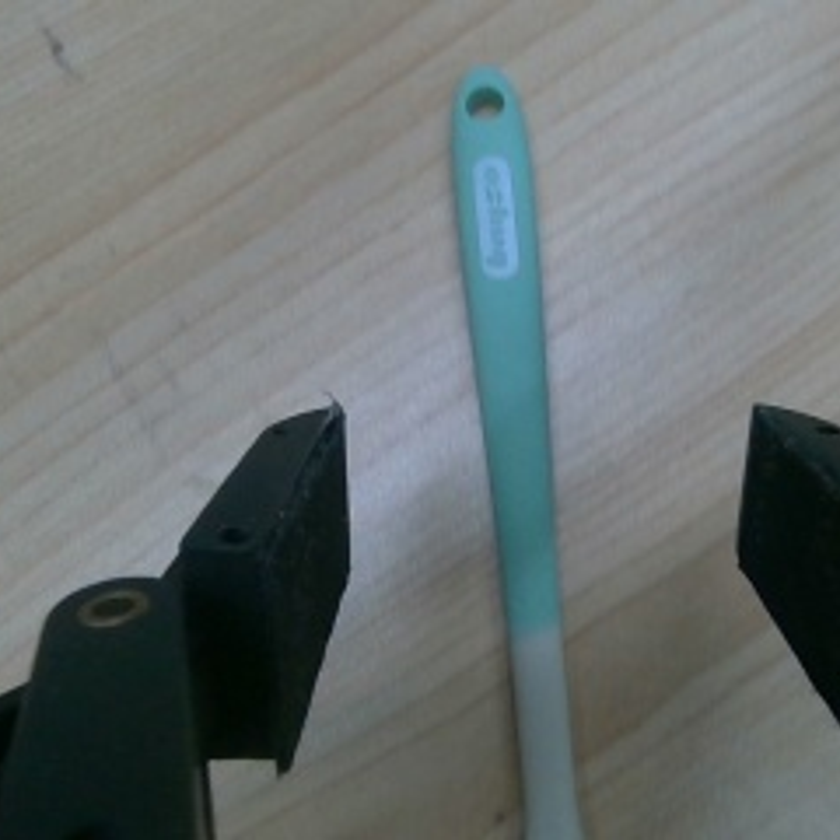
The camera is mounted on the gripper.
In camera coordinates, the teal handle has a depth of 0.147 metres.
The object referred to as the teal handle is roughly 0.111 metres long.
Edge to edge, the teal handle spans 0.013 metres.
